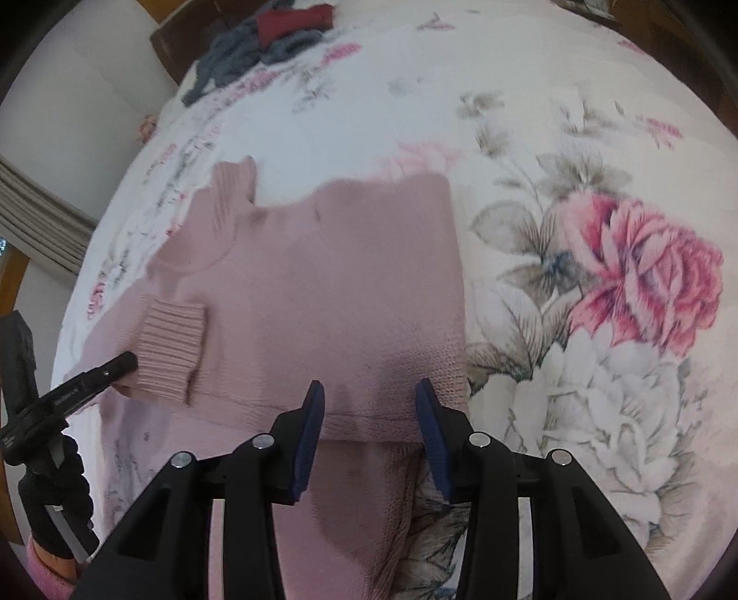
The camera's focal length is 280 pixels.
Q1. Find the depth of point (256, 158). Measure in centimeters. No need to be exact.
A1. 30 cm

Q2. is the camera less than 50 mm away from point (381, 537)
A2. no

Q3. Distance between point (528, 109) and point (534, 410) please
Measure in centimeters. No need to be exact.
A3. 22 cm

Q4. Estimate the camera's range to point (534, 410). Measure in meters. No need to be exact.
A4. 0.11 m

